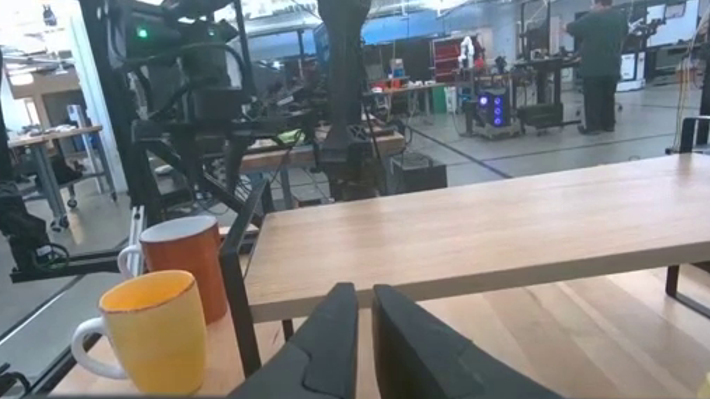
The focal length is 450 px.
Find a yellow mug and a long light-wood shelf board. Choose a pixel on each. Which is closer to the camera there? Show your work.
Yellow mug: pixel (151, 324), depth ≈ 38.2 cm
Long light-wood shelf board: pixel (661, 212), depth ≈ 29.2 cm
Comparison: 29.2 < 38.2
Answer: long light-wood shelf board
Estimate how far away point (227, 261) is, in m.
0.242
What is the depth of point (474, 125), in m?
4.179
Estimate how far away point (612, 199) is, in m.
0.326
